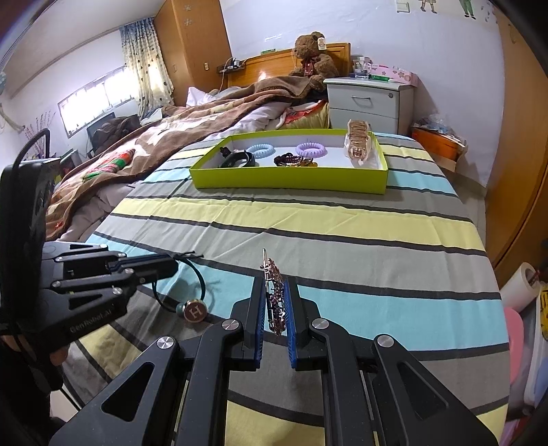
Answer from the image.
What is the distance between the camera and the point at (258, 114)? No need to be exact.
about 82 cm
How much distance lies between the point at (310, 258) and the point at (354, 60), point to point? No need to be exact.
about 148 cm
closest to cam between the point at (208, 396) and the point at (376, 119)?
the point at (208, 396)
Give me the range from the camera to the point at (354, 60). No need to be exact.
about 97 cm
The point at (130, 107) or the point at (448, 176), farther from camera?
the point at (130, 107)
